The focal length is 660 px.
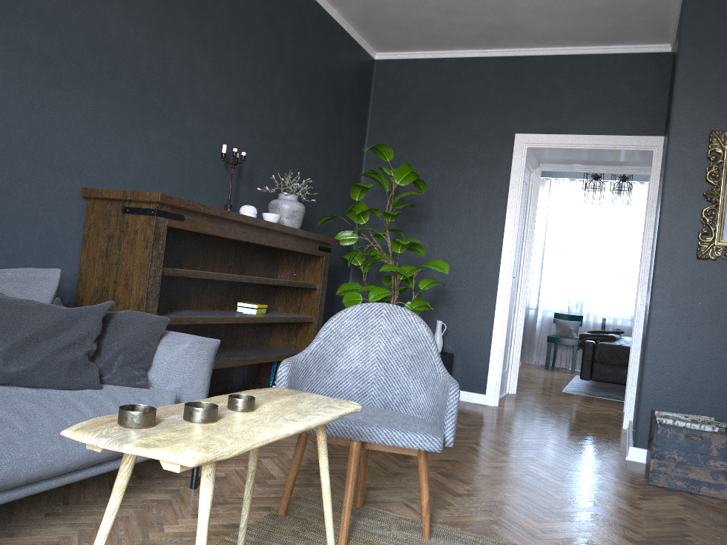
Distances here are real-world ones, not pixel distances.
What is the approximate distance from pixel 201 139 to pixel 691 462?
10.5 ft

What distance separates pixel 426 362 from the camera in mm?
2465

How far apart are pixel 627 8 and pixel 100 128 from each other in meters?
3.61

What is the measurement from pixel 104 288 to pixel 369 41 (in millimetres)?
3708

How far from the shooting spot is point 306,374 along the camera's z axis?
96.4 inches

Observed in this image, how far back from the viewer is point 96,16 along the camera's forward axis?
3.03 metres

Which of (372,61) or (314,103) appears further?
(372,61)

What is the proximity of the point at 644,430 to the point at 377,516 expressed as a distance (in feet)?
7.33

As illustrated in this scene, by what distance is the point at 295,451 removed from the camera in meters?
2.39

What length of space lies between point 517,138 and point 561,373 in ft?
14.4

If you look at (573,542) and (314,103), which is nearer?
(573,542)

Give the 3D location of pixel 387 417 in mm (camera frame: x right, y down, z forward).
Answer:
(85, 514, 2321)

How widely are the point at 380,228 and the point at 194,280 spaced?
8.02 ft

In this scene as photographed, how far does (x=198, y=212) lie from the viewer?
319cm

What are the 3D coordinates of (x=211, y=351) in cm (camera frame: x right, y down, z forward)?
(-60, 31, 259)

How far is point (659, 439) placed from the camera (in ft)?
11.3

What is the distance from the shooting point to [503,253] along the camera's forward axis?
18.0 feet

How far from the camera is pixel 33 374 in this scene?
2.07 meters

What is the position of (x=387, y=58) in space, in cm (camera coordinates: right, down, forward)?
(22, -195, 601)

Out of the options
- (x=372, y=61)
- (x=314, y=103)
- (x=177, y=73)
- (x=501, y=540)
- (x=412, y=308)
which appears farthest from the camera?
(x=372, y=61)

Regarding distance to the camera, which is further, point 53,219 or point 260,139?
point 260,139

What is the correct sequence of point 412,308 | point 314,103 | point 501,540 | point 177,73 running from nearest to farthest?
point 501,540 → point 177,73 → point 412,308 → point 314,103

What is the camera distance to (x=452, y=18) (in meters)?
5.10
